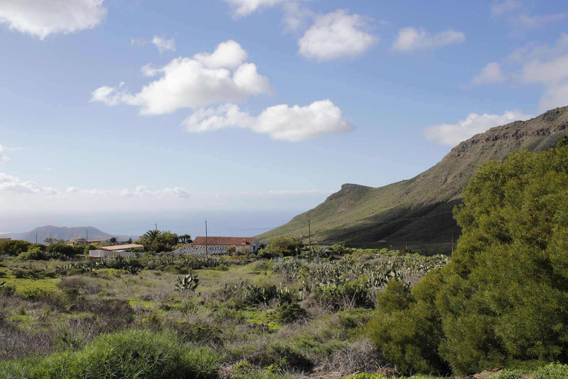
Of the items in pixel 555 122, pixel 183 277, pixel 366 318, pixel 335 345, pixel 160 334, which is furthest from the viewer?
pixel 555 122

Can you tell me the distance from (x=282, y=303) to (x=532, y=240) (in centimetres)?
919

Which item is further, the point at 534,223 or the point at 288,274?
the point at 288,274

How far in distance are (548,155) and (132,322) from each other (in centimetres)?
1164

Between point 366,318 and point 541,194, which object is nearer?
point 541,194

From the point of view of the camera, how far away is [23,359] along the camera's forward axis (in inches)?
201

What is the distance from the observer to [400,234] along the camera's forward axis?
54.8m

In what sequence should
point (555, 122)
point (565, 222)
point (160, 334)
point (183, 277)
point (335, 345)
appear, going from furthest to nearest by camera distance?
1. point (555, 122)
2. point (183, 277)
3. point (335, 345)
4. point (160, 334)
5. point (565, 222)

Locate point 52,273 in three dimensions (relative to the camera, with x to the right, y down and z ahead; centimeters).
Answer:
(-1316, 479, 1748)

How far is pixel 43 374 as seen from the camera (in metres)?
4.21

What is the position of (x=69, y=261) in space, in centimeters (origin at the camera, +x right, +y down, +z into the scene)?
(-1851, 620, 2661)

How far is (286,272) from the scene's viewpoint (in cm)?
2127

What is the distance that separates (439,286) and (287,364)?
462 cm

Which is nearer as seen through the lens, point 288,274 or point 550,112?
point 288,274

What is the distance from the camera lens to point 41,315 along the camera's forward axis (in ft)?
28.4

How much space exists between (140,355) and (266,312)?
303 inches

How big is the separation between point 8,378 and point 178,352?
220 centimetres

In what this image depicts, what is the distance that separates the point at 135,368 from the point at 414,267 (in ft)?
60.2

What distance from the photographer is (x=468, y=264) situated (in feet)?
25.8

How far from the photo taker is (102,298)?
37.6ft

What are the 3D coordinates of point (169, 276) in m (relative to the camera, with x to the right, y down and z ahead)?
(-7.73, 5.82, 20.72)

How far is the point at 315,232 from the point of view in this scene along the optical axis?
68812 mm

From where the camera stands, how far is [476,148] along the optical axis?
76062 mm
